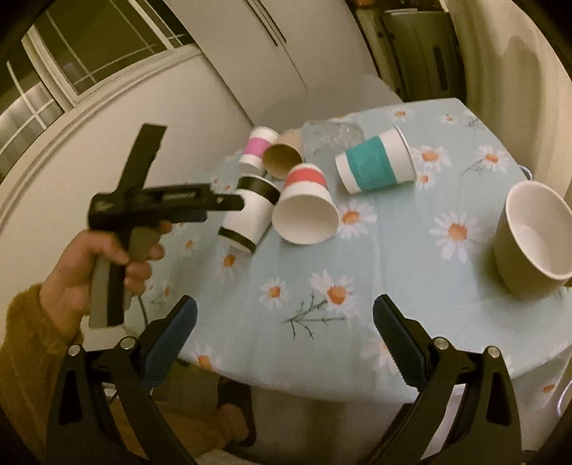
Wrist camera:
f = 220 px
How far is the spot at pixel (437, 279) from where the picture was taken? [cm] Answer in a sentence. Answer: From the lens, the spot at pixel (437, 279) is about 17 centimeters away.
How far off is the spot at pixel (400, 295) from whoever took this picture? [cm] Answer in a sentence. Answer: The estimated depth of the spot at pixel (400, 295) from the camera is 18 centimeters.
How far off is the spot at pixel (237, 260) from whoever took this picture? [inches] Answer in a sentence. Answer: In this image, the depth of the spot at pixel (237, 260) is roughly 12 inches.
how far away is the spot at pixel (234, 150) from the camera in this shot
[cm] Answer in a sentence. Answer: Looking through the camera, the spot at pixel (234, 150) is about 140 centimeters away.
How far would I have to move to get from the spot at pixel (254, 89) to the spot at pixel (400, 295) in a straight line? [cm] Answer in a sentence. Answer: Measured point to point, the spot at pixel (254, 89) and the spot at pixel (400, 295) are 162 centimeters apart.
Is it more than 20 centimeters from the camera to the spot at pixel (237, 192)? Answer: Yes
